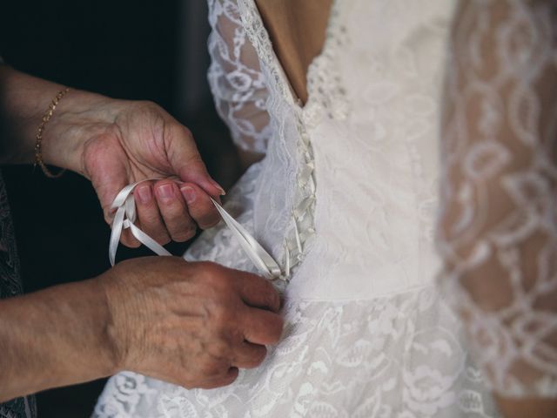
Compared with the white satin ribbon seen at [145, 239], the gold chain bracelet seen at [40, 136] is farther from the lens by 0.099 m.
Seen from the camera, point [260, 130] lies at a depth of 0.675 m.
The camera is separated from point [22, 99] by 0.674 m.
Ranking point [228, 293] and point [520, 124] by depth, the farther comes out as point [228, 293].
